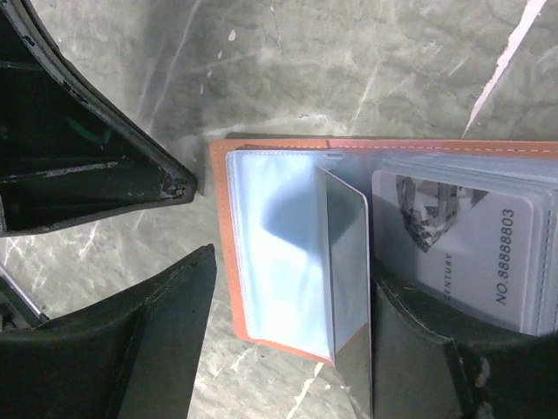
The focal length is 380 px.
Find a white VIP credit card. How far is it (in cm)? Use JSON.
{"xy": [452, 230], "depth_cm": 10.2}
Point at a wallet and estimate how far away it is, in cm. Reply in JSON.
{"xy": [512, 224], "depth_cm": 8.9}
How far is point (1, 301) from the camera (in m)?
0.395
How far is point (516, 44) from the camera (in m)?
0.107
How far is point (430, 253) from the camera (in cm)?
10.9
